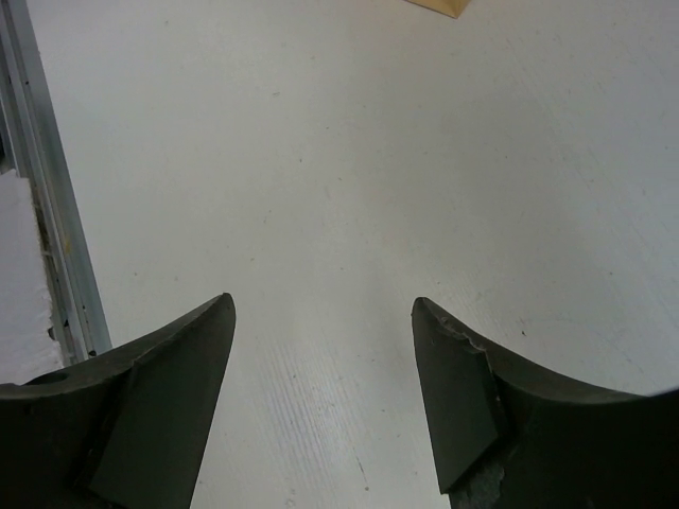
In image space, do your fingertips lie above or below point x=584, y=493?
In the image, the fingertips are above point x=584, y=493.

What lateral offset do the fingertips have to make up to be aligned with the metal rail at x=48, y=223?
Best guess: 26.0 cm left.

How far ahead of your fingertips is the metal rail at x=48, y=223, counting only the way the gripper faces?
Around 17.9 cm to go.

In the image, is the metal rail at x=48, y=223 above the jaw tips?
Yes.

